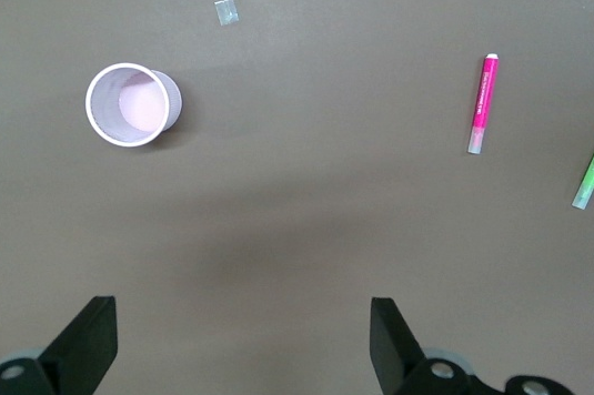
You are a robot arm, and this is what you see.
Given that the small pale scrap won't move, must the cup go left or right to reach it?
right

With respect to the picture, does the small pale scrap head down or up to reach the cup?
down

